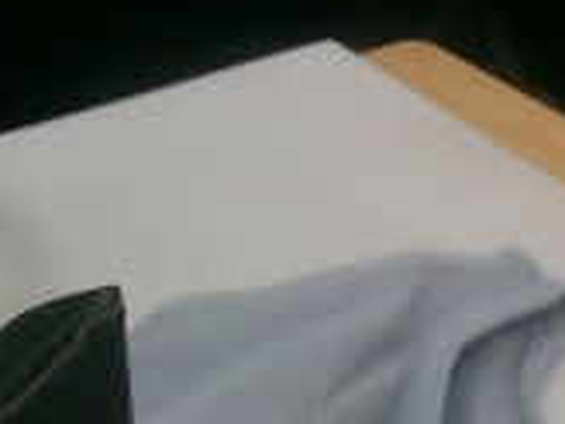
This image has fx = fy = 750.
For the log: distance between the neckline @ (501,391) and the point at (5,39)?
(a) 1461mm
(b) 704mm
b
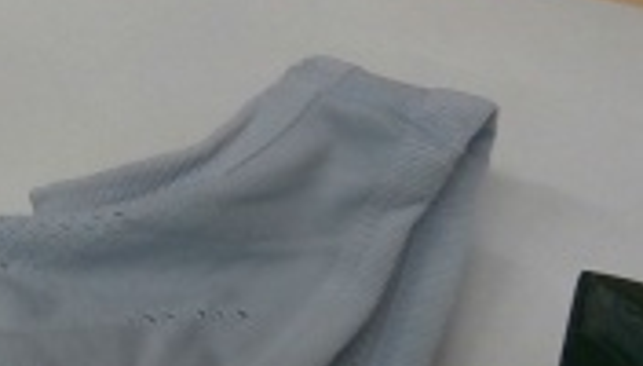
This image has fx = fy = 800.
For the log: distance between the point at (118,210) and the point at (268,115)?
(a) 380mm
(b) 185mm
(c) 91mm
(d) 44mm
d
